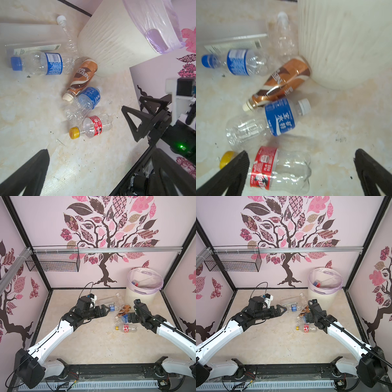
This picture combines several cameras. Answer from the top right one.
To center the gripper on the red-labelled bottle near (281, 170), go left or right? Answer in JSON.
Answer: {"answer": "left"}
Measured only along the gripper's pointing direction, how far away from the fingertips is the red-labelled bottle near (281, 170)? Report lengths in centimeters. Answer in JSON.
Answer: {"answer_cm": 4.9}
